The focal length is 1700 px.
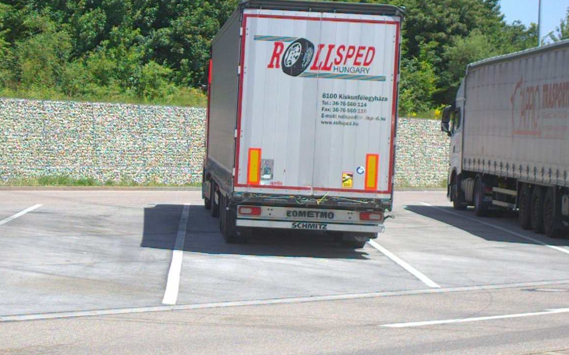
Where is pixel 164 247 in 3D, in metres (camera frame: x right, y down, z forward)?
(-1.95, 1.12, 27.37)

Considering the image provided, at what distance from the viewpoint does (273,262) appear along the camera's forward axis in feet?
83.3

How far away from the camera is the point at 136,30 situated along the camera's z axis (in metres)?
57.2

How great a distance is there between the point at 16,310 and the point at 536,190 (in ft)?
73.2

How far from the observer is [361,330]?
16075 millimetres

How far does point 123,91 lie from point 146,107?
2460 millimetres

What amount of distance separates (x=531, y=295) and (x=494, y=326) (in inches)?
187

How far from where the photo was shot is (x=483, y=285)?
2327cm

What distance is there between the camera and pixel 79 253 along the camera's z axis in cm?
2538

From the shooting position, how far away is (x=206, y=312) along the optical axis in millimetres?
18243

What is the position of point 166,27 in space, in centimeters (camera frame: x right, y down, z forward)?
(-415, -524, 5971)

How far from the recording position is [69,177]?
5105cm

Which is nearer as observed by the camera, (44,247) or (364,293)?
(364,293)

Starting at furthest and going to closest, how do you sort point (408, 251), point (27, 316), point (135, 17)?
1. point (135, 17)
2. point (408, 251)
3. point (27, 316)

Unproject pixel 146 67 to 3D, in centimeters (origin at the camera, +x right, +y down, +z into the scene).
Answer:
(-470, -370, 5747)

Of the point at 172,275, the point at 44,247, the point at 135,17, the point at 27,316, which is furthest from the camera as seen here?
the point at 135,17

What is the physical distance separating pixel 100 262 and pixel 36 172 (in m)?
27.0

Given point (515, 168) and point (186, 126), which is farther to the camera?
point (186, 126)

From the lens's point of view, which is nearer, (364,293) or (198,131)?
(364,293)

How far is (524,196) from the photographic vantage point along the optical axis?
41775mm

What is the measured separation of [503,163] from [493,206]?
1.97 meters

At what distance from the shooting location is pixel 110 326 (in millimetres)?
16161

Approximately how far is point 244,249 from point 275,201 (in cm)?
134
